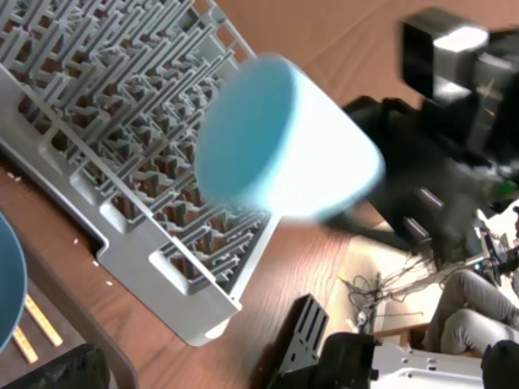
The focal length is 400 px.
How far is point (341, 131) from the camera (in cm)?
19.2
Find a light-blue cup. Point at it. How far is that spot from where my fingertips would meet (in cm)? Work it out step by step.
Where the fingertips would meet: pixel (293, 362), depth ≈ 9.5 cm
Light-blue cup: pixel (290, 163), depth ≈ 17.3 cm
Ahead = object depth − fingertip depth = 17.3 − 9.5 = 7.8 cm
Right of the fingertips ≈ -0.2 cm
Down from the fingertips ≈ -5.9 cm
Distance = √(ahead² + right² + down²) = √(7.8² + (-0.2)² + (-5.9)²) = 9.8 cm
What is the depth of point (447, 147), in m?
0.246
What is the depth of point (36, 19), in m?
0.479
